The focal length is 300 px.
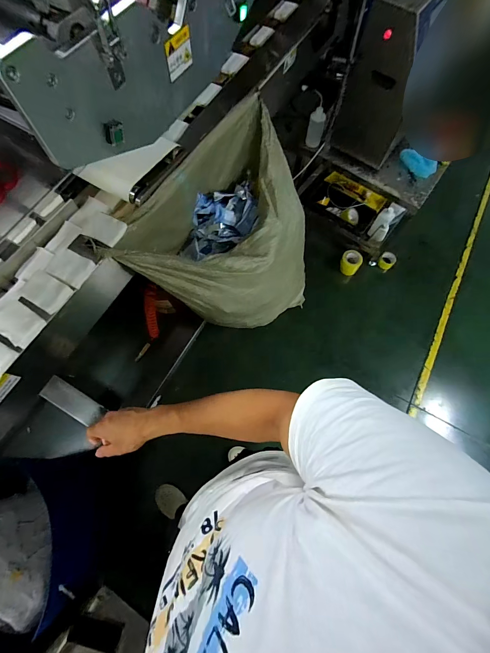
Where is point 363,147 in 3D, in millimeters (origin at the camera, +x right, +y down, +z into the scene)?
(546, -827, 1361)

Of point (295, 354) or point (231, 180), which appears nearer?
point (231, 180)

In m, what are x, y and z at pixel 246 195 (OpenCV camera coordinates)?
(0.004, -0.455, 1.029)

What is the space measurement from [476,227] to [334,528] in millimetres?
2312

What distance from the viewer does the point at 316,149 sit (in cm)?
145.4

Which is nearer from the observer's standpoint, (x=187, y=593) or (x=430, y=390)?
(x=187, y=593)

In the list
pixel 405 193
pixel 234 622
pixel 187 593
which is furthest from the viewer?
pixel 405 193

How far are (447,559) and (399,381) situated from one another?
1.538 metres

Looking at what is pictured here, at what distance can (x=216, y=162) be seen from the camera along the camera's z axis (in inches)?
39.14

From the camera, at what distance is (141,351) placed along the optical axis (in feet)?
5.121

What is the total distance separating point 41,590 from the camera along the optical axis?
853 millimetres

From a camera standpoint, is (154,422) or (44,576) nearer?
(154,422)

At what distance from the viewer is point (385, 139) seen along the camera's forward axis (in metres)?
1.311

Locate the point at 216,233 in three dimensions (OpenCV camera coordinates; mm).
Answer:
(-100, -325, 1034)

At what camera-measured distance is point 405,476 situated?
19.7 cm

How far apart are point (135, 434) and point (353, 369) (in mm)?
1375

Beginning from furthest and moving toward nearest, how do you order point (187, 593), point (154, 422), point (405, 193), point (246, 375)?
point (246, 375) → point (405, 193) → point (154, 422) → point (187, 593)

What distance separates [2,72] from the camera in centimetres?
27.3

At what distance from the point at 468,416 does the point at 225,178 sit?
2.284 metres

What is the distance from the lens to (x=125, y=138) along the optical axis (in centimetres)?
41.2

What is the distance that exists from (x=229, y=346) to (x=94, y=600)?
1.109 meters

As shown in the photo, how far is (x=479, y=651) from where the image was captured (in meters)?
0.138

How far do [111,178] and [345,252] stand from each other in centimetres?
127.1
